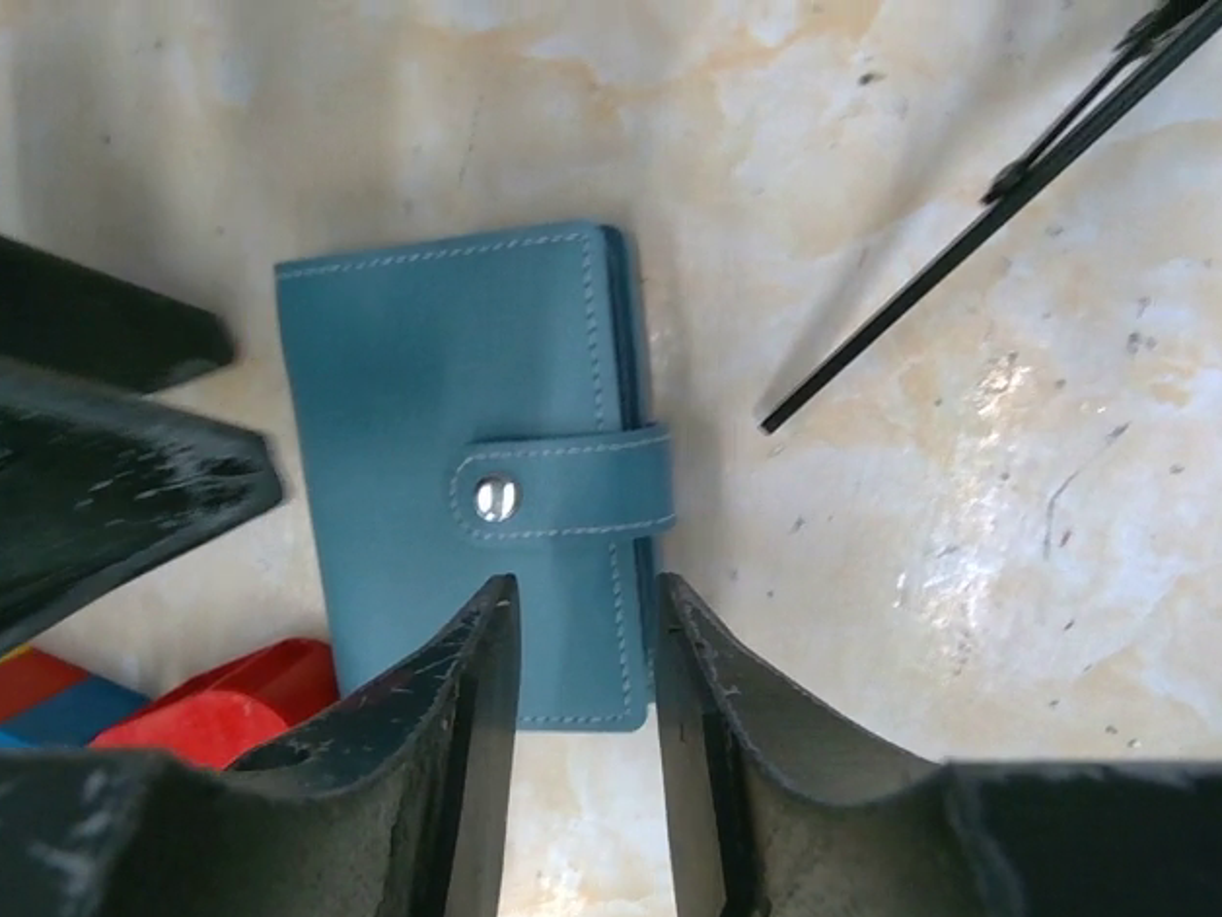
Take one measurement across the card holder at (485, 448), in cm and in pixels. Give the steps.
True size ≈ 8.1 cm
Edge pixels: (311, 517), (670, 465)
Apparent size = √((670 - 311)² + (517 - 465)²) = 363 px
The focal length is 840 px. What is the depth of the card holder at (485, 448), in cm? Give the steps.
Depth = focal length · true size / apparent size = 840 · 8.1 / 363 = 18.7 cm
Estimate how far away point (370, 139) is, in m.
0.19
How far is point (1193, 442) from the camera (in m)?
0.16
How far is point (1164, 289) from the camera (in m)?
0.16
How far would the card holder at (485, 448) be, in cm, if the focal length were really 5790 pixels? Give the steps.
Depth = focal length · true size / apparent size = 5790 · 8.1 / 363 = 129.2 cm
